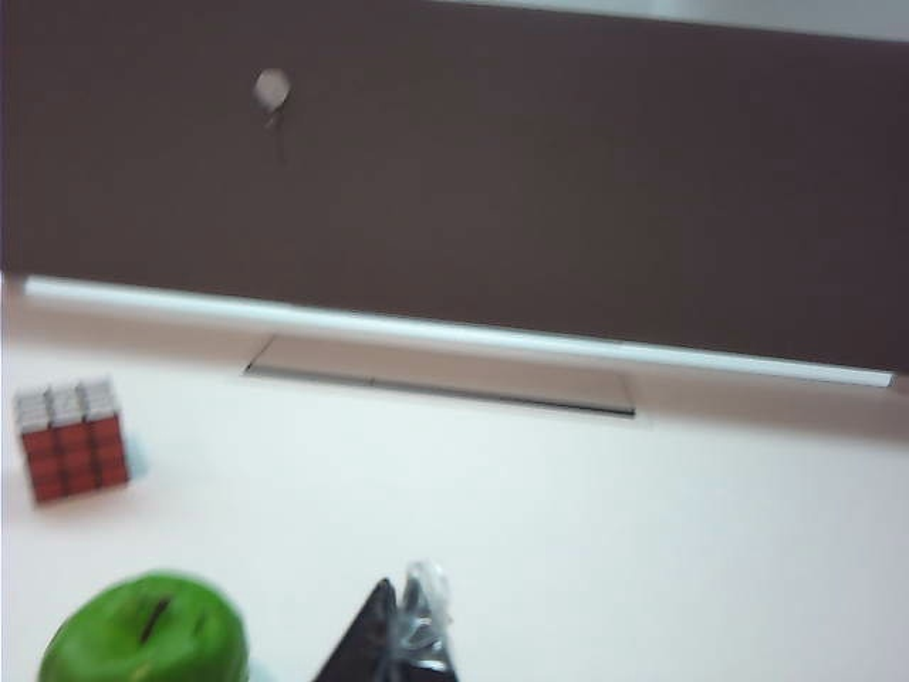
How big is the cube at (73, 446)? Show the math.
True span ≈ 7.1 cm
Edges: (61, 390), (84, 492)
Apparent span = √((84 - 61)² + (492 - 390)²) = 105 px
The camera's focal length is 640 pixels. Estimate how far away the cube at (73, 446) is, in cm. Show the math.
Depth = focal length × true span / apparent span = 640 × 7.1 / 105 = 43.3 cm
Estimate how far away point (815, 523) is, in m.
0.485
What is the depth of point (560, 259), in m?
0.677
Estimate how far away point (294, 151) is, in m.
0.648
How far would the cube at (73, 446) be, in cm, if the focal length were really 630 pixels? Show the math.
Depth = focal length × true span / apparent span = 630 × 7.1 / 105 = 42.6 cm
